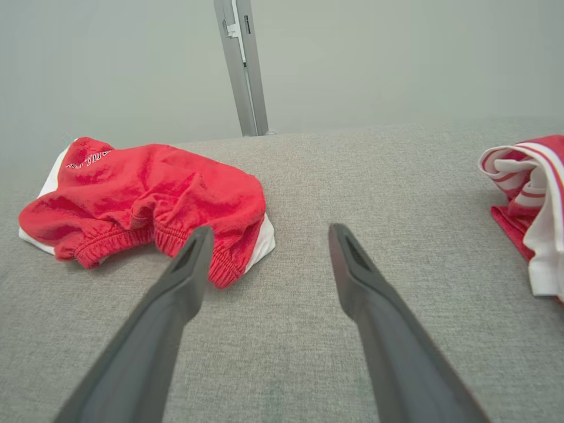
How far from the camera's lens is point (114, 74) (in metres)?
0.687

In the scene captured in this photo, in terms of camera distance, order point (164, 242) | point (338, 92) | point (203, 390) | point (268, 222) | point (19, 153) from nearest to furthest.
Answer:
point (203, 390)
point (164, 242)
point (268, 222)
point (338, 92)
point (19, 153)

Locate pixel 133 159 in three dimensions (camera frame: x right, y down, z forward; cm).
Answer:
(-14.5, -5.1, 27.2)

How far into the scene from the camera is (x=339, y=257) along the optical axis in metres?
0.095

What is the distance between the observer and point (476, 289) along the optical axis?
0.190m

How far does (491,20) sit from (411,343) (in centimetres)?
77.0

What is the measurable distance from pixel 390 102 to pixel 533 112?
323 millimetres

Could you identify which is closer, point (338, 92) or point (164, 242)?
point (164, 242)

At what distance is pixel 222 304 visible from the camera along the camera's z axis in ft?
0.644

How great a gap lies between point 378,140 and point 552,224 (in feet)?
0.703

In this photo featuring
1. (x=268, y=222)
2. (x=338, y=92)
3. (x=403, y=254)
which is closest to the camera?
(x=403, y=254)

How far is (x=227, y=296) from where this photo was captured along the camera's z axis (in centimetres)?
20.0

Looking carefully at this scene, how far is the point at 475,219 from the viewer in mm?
238

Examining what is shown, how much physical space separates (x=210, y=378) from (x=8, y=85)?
100.0 centimetres

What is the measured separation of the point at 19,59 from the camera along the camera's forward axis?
671 mm

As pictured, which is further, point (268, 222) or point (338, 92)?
point (338, 92)

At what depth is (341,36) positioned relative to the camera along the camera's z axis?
625 mm

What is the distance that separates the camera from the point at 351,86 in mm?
686

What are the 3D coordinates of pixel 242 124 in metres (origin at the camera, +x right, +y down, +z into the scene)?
(-0.103, -0.230, 0.757)

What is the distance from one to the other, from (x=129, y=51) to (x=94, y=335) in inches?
27.56

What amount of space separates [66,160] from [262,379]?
36.0 centimetres

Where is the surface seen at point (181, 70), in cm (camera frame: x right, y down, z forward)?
(-24.2, -33.9, 67.6)

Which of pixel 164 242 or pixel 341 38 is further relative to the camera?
pixel 341 38
